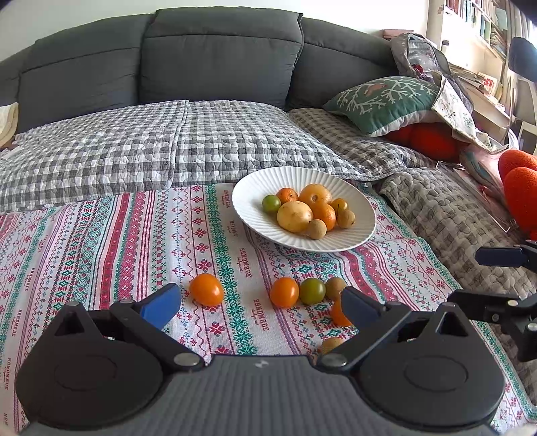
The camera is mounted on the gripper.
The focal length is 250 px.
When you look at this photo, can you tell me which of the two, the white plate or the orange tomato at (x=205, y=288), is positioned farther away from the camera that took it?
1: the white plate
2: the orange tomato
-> 1
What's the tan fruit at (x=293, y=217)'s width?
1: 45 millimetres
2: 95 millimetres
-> 1
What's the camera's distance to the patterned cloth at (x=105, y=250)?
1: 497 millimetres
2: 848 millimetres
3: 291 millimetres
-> 3
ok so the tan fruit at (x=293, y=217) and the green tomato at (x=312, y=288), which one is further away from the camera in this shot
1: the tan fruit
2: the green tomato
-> 1
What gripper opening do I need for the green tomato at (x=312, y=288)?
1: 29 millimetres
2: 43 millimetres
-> 1
